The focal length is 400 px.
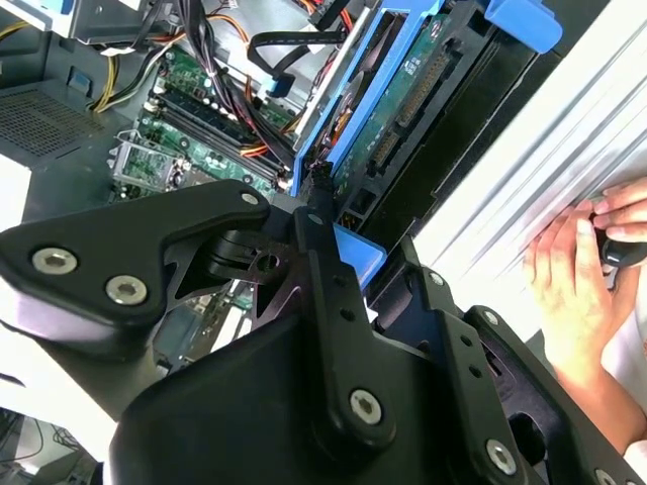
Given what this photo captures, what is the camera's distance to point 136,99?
1.345 feet

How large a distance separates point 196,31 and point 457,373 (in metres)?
0.309

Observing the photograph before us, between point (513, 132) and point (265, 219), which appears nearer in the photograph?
point (265, 219)

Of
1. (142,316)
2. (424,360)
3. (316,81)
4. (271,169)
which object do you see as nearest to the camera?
(142,316)

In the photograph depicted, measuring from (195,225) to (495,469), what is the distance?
7.3 cm

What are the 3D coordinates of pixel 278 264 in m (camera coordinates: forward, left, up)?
(0.112, 0.012, -0.007)

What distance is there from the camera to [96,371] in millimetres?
63

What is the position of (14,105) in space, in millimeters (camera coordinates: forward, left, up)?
(340, 263, 116)

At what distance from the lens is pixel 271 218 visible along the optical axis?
0.366 feet

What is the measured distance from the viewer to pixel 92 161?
1.246ft

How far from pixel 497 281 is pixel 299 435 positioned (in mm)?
472

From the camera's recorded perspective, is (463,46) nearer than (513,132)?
Yes

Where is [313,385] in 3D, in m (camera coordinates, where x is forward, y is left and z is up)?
(0.068, 0.001, -0.025)

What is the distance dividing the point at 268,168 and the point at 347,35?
0.171m

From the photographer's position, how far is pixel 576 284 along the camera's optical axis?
403 millimetres

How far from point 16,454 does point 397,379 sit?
9.060ft

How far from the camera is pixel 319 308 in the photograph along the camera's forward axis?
8.0cm

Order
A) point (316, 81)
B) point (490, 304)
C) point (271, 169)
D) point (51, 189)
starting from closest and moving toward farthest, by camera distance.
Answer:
point (51, 189) → point (316, 81) → point (271, 169) → point (490, 304)

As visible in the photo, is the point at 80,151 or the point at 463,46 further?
the point at 80,151

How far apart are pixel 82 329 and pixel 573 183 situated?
0.471 m

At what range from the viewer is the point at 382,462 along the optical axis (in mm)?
63

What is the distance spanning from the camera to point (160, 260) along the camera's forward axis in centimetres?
7.5

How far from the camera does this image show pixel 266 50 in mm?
382
